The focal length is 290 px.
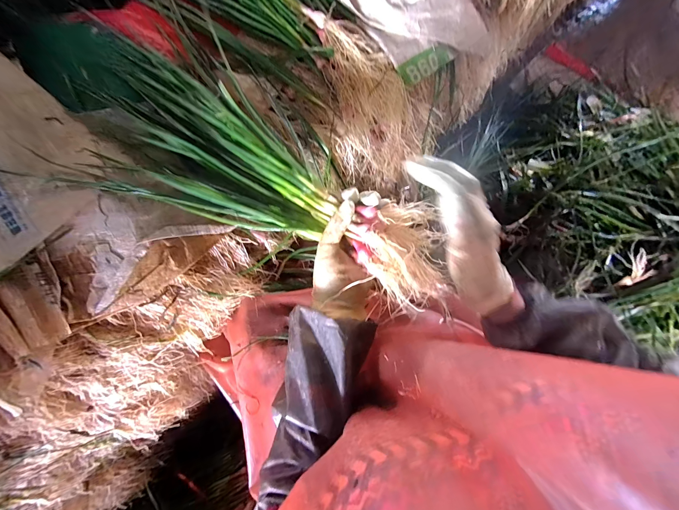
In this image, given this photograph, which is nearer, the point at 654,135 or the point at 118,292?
the point at 118,292

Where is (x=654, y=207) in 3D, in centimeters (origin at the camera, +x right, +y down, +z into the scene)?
(62.0, -9.2, 56.2)

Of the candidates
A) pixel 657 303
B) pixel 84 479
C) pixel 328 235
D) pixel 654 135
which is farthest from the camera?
pixel 654 135

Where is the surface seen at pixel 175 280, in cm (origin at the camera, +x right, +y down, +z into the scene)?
(-20.6, 3.2, 35.7)

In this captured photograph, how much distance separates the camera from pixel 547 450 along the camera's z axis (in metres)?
0.160

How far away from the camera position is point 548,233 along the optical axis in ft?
1.976

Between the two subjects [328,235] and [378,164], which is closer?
[328,235]

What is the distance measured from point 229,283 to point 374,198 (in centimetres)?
23.9

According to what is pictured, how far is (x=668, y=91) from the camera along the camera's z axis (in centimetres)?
96.4

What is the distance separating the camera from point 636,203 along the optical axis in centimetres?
55.9

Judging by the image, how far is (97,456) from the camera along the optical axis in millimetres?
446

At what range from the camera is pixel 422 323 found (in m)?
0.384

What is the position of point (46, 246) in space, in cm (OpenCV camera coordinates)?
(-33.5, -1.0, 32.7)

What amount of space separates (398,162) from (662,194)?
0.560 m

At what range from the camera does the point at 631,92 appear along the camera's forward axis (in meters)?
0.951

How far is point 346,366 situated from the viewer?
287mm

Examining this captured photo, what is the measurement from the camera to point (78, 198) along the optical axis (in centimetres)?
33.5

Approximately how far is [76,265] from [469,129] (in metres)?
0.840

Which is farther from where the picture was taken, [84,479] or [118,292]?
[84,479]

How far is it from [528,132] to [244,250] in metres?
0.750

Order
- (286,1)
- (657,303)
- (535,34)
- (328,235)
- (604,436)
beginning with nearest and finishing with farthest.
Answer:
(604,436) → (328,235) → (286,1) → (657,303) → (535,34)

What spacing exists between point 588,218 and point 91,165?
2.769 feet

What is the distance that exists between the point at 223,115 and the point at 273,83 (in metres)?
0.123
